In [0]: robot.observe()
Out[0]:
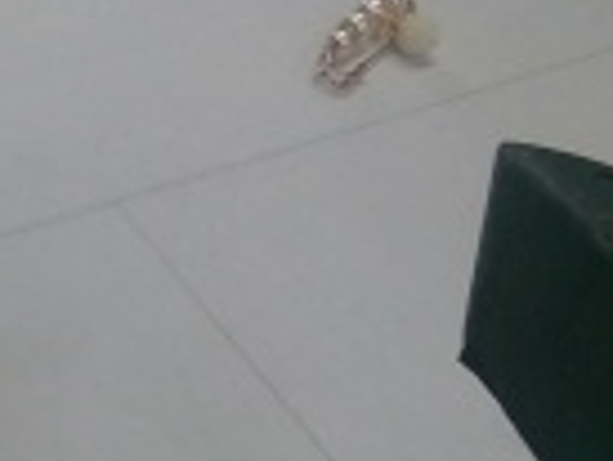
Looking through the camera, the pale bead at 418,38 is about 0.29 m away.
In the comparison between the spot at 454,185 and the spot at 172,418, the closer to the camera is the spot at 172,418.
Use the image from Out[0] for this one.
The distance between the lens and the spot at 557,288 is 0.10 m.
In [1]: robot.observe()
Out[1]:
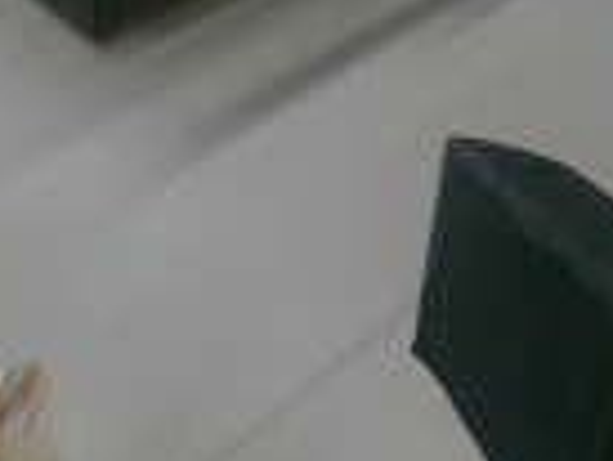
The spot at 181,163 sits 0.24 m from the camera.
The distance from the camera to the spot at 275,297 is 0.22 m.
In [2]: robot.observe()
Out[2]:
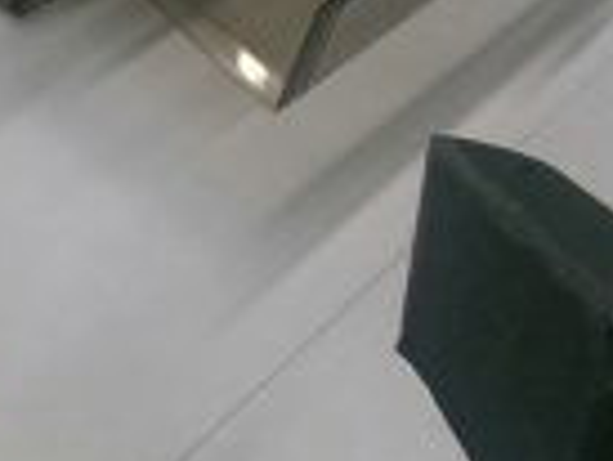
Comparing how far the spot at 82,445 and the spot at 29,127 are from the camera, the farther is the spot at 29,127.
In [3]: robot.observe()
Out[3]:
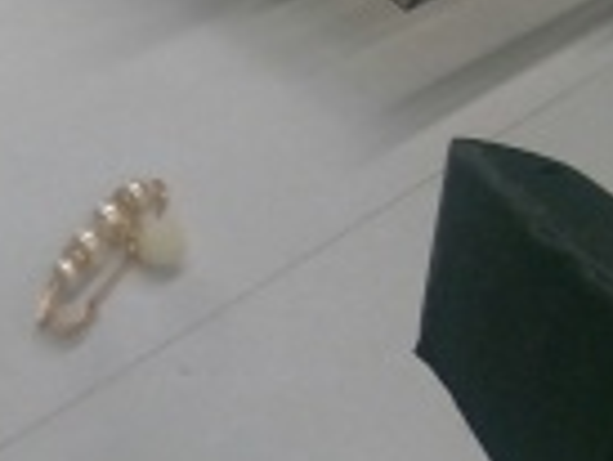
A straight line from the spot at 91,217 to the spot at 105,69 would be 0.06 m long.
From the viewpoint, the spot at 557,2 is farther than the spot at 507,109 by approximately 0.05 m.
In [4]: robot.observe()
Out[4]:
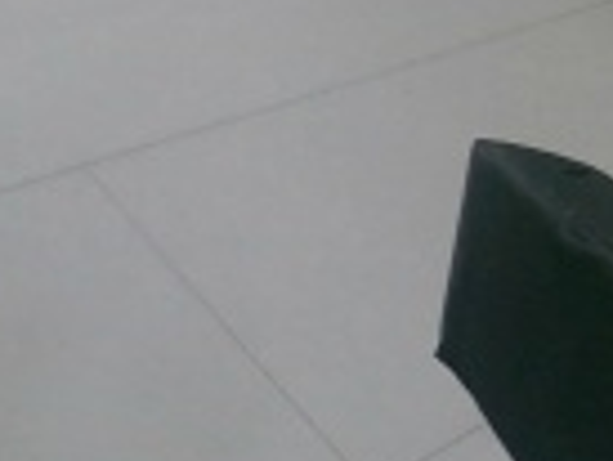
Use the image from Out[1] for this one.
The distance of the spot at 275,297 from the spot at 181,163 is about 0.05 m.
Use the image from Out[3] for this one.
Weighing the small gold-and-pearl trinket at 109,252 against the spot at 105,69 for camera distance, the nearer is the small gold-and-pearl trinket at 109,252.
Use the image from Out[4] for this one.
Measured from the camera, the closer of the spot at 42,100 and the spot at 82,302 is the spot at 82,302.
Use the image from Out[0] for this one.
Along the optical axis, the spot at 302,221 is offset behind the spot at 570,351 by 0.12 m.
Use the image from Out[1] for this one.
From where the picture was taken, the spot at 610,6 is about 0.32 m away.
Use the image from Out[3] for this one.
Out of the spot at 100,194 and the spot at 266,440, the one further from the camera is the spot at 100,194.
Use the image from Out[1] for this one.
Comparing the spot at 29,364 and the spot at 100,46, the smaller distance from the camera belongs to the spot at 29,364.
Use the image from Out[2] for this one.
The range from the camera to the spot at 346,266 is 0.22 m.
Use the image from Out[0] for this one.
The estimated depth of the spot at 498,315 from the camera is 0.11 m.
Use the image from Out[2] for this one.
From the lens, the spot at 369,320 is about 0.21 m away.
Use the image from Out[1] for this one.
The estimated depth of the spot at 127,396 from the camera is 0.19 m.
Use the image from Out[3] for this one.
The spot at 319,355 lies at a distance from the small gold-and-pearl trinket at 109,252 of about 0.06 m.
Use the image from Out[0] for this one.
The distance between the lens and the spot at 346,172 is 0.24 m.
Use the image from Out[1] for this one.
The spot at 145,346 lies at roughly 0.20 m from the camera.
